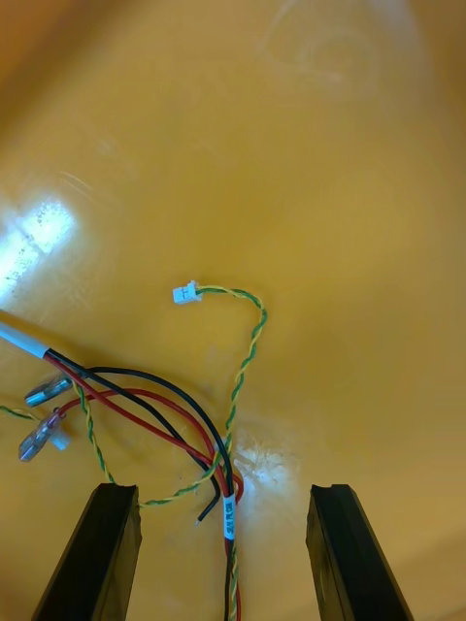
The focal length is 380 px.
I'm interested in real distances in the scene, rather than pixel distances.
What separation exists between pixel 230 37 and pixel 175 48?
0.59 inches

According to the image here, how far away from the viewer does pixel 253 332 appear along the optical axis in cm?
12.8

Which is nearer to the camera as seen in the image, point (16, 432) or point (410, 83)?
point (410, 83)

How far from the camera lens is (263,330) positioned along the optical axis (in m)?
0.128

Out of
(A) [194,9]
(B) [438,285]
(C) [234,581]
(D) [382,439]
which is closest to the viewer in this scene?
(A) [194,9]

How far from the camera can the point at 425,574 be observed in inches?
6.44

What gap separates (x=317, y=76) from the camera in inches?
4.03

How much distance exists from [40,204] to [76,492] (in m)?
0.114

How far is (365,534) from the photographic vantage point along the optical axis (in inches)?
3.30

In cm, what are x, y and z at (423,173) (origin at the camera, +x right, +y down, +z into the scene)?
(5.7, -4.0, 11.0)

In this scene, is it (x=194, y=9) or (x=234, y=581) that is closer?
(x=194, y=9)

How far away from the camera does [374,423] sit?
0.139 metres

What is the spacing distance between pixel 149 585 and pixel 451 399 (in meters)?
0.153

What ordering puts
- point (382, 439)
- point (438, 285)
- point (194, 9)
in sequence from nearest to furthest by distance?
point (194, 9) → point (438, 285) → point (382, 439)

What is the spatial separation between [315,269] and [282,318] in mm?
19

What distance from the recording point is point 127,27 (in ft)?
0.327

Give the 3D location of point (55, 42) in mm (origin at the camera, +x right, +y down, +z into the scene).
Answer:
(-45, -72, 101)

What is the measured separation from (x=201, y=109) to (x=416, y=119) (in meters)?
0.060

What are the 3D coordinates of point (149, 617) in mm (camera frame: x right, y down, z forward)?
(-36, 147, 181)

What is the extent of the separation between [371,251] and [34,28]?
112mm

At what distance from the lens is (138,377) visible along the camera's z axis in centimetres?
13.6

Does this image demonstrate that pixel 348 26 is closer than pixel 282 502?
Yes

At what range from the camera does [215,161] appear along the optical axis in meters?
0.111
